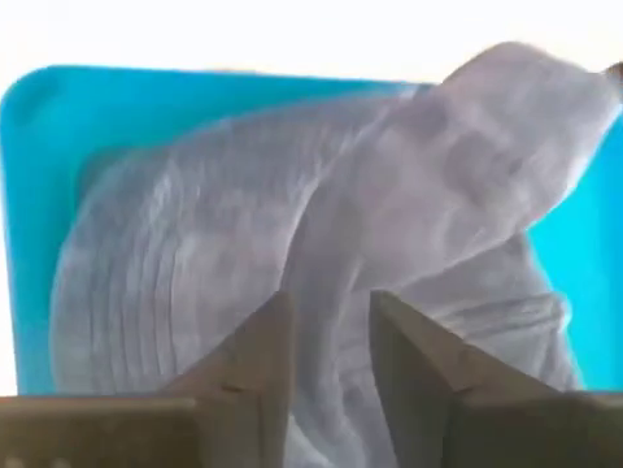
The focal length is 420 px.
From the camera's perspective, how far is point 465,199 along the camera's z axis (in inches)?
5.77

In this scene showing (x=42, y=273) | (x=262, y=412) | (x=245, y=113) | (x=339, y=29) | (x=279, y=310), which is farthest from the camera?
(x=339, y=29)

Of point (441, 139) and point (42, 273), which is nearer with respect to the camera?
point (42, 273)

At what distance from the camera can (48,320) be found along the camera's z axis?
0.120m

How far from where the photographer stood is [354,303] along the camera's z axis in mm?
134

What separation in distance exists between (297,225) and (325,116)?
1.57 inches

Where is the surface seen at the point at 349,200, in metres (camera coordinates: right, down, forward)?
(0.012, -0.011, 0.139)

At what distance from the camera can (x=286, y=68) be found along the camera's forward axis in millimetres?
212

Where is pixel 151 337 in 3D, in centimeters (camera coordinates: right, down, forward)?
(-4.9, 3.1, 12.5)

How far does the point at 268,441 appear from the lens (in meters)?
0.064

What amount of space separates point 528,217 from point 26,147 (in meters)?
0.163

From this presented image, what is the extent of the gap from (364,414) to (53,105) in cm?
13.3

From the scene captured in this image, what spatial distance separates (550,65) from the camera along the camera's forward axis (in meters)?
0.163

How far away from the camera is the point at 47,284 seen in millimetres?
121

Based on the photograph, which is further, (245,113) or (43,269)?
(245,113)

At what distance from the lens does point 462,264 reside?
0.147 m

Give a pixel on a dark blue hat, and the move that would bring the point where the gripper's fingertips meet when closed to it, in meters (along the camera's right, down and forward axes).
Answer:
(310,260), offset (-0.006, -0.011, 0.024)

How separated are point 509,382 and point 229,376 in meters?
0.042
